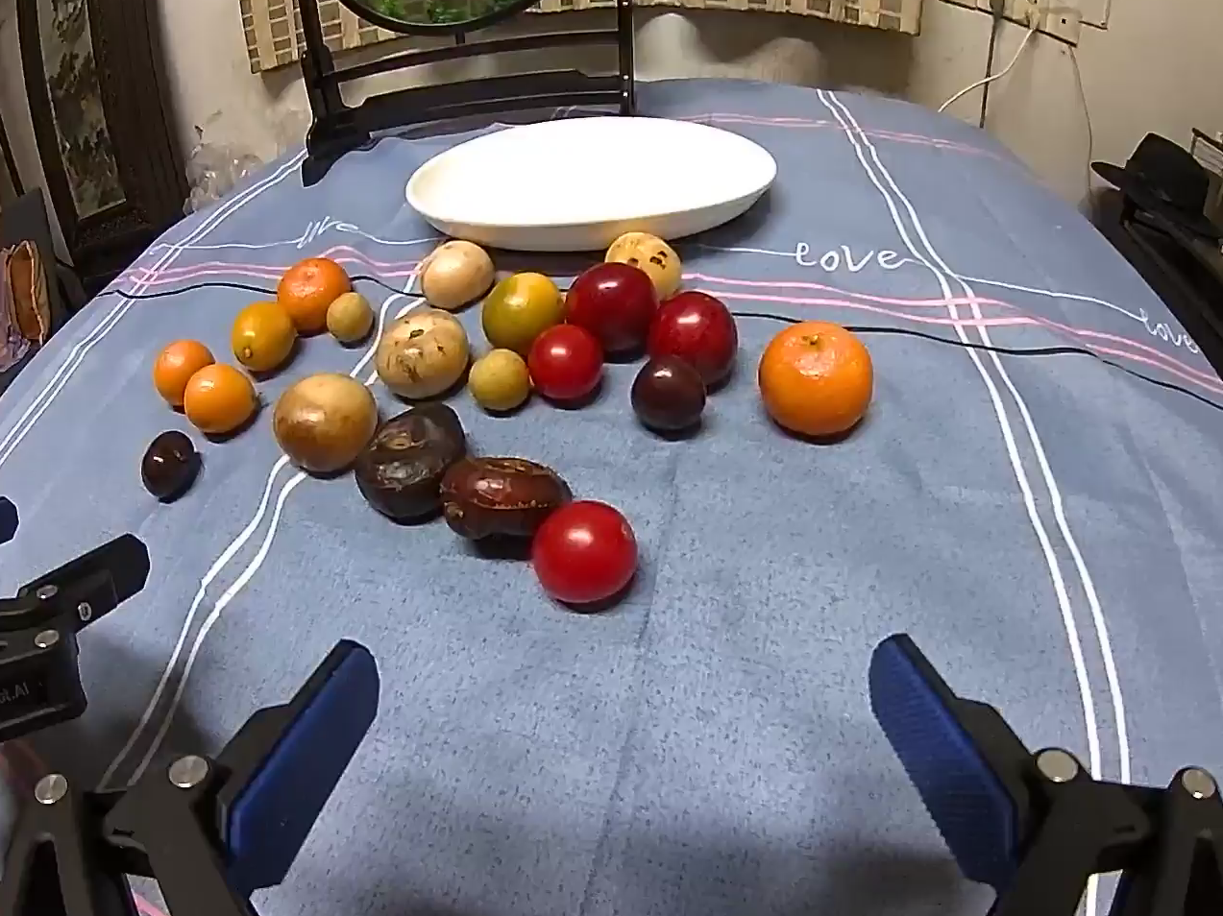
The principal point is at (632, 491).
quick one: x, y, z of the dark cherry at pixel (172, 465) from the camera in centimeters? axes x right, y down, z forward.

[-20.8, -0.4, 21.2]

